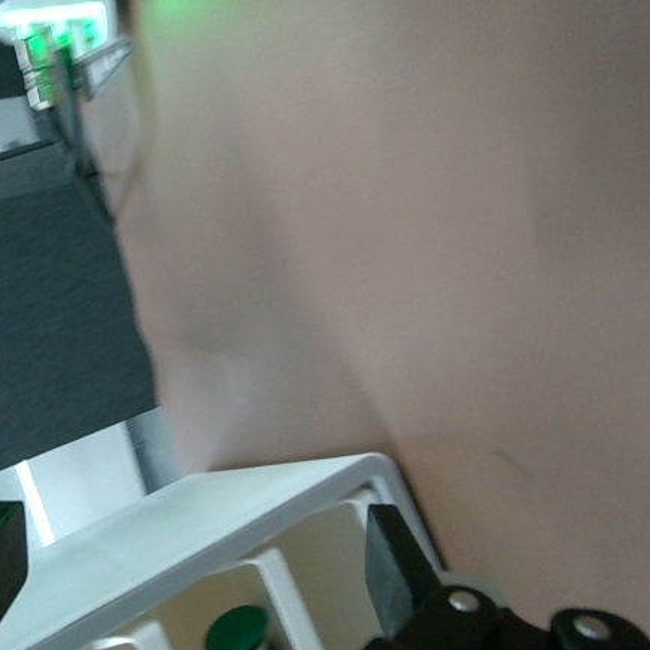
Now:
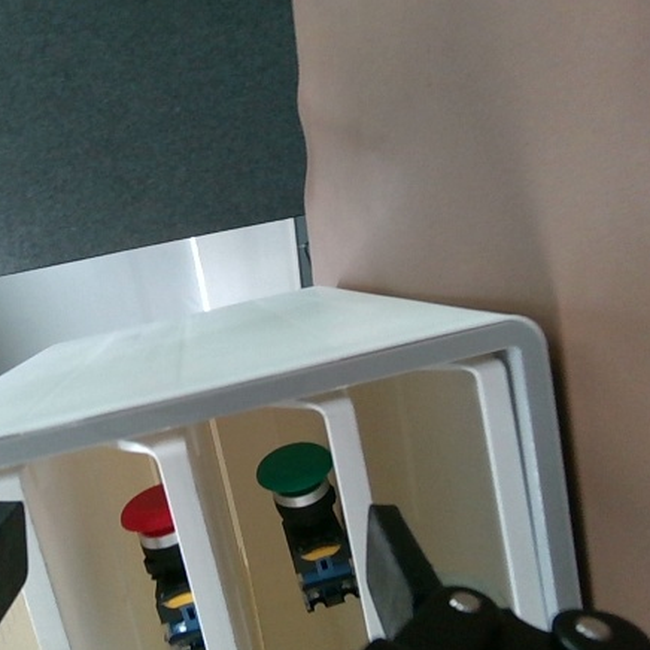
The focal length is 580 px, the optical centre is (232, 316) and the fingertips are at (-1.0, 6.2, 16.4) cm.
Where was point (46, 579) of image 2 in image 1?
out of view
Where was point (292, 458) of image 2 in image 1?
[232, 623]
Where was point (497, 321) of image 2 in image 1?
[359, 459]
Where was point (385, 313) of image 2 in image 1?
[272, 477]
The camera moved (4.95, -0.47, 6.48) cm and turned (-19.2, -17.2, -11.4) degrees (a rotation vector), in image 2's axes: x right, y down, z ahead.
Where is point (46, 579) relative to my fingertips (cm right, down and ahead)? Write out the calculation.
In image 1: out of view, so can't triangulate
Estimated depth ≈ 22.5 cm
Right of the camera = (x - centre x) * depth / focal length = (46 - 232) * 22.5 / 580 = -7.2 cm
Down from the camera = (y - centre y) * depth / focal length = (579 - 316) * 22.5 / 580 = 10.2 cm
Offset = (right, down, depth) - fingertips = (-7.2, 10.2, 22.5) - (-1.0, 6.2, 16.4) = (-6.2, 4.0, 6.1) cm
If I closed now, would that point be between the fingertips? no
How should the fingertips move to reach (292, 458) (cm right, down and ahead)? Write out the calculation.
In image 1: (232, 623)
Lens distortion: small
Without the rotation = (232, 623) rotated by (19.2, 17.2, 11.4) degrees = (363, 421)
Parallax in x = 363 - 292 = 71 px
Pixels from centre = 363 - 232 = 131 px
Depth = (focal length * move right - pixels from centre * move ahead) / parallax = (580 * 4.95 - 131 * 6.48) / 71 = (2871 - 848.88) / 71 = 2022.12 / 71 = 28.5 cm
Right of the camera = (x - centre x) * depth / focal length = (292 - 232) * 28.5 / 580 = 2.9 cm
Down from the camera = (y - centre y) * depth / focal length = (458 - 316) * 28.5 / 580 = 7.0 cm
Offset = (right, down, depth) - fingertips = (2.9, 7.0, 28.5) - (-1.0, 6.2, 16.4) = (3.9, 0.8, 12.1) cm
If I closed now, would that point be between the fingertips? no
